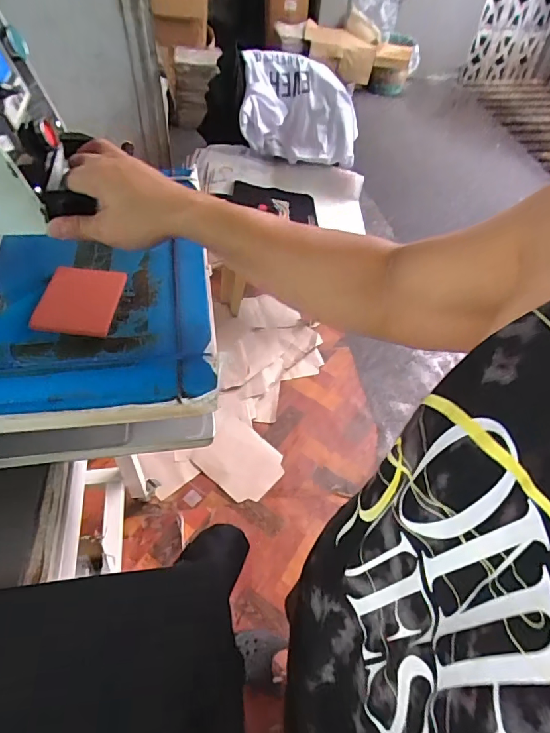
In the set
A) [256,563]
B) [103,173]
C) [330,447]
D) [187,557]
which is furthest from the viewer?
[330,447]

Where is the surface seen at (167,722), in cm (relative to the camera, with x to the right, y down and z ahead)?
(-9.5, 31.7, 40.6)

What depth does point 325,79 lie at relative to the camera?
1.52m

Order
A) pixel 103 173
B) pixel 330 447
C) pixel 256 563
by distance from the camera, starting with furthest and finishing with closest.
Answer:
pixel 330 447, pixel 256 563, pixel 103 173

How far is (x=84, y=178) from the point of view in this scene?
0.41 meters

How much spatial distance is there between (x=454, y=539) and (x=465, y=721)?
0.252 ft

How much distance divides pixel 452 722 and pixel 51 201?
463 millimetres

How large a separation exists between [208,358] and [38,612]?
0.28 metres

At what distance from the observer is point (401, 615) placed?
0.28 m

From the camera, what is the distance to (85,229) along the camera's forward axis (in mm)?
419

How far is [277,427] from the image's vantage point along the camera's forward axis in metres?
1.54

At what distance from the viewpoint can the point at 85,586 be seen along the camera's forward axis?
44.4 centimetres

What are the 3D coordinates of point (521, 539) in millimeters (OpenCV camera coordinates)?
(110, 77, 202)

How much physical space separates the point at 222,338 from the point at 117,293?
3.793 ft

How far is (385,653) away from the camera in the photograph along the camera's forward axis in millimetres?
284

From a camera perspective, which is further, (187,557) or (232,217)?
(187,557)

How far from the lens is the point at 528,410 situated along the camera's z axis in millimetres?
213

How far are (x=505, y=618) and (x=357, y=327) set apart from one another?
0.29 meters

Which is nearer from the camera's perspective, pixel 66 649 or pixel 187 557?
pixel 66 649

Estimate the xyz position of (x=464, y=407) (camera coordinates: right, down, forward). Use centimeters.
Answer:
(10.3, 2.2, 24.7)

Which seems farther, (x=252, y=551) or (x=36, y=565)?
(x=252, y=551)

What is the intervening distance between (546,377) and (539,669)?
12.0 centimetres

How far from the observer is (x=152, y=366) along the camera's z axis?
0.45m
